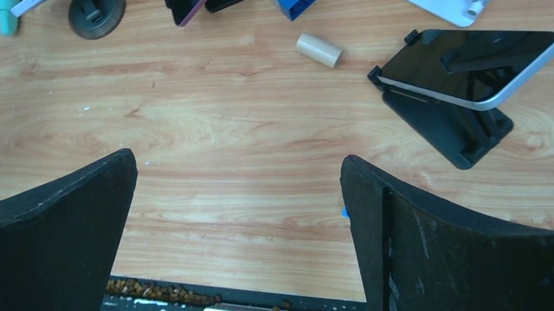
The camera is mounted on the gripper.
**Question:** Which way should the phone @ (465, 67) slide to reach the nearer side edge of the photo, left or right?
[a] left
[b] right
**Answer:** [b]

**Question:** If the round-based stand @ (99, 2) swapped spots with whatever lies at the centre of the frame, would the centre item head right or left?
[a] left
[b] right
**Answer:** [a]

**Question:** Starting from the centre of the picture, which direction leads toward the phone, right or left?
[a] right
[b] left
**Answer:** [a]

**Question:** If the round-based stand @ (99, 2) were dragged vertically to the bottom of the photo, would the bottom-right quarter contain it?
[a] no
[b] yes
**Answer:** [a]

